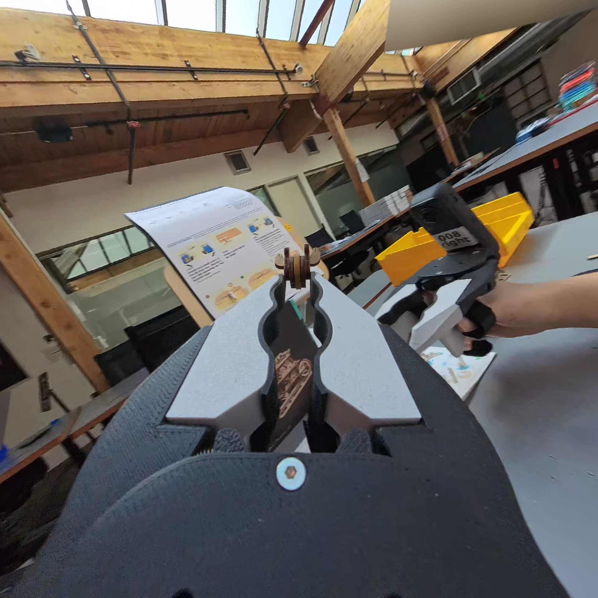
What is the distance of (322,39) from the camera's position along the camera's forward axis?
4714 millimetres

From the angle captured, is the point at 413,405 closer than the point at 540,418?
Yes

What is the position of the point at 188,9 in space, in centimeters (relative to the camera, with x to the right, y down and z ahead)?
(-137.6, -359.4, 311.8)

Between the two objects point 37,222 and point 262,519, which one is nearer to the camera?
point 262,519

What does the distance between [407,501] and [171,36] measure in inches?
183.58

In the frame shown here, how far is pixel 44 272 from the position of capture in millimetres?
2094

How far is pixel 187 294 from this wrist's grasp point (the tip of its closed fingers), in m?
0.415

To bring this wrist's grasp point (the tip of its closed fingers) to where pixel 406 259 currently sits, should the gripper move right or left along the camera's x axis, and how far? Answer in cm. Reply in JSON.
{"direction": "right", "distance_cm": 27.9}

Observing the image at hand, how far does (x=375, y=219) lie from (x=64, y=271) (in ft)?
14.275

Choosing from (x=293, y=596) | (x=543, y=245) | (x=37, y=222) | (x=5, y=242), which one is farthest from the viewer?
(x=37, y=222)

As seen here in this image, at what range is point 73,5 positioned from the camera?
2522mm

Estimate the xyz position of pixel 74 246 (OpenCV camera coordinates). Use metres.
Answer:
(-3.072, -0.713, 3.430)

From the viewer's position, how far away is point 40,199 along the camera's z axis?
3127mm

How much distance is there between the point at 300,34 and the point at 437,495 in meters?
6.388

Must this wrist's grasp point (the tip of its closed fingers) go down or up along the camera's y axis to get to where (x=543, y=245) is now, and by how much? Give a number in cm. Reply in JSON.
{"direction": "up", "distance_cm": 9.5}

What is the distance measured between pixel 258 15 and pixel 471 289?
17.900 ft

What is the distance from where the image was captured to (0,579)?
0.360 meters

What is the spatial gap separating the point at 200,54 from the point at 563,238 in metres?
4.442

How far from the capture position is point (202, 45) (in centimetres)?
325.5

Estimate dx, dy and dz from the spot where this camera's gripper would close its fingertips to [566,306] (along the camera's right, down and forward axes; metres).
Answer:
(0.260, 0.022, 0.091)

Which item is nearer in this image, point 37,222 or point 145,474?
point 145,474

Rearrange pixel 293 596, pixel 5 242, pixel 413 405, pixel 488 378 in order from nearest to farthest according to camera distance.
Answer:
1. pixel 293 596
2. pixel 413 405
3. pixel 488 378
4. pixel 5 242

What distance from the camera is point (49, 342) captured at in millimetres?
3447

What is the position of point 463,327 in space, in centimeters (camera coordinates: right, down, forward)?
(15.4, 2.6, 23.5)

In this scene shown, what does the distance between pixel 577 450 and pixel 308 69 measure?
228.87 inches

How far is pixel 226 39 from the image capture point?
136.92 inches

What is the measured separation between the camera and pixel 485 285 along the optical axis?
223 millimetres
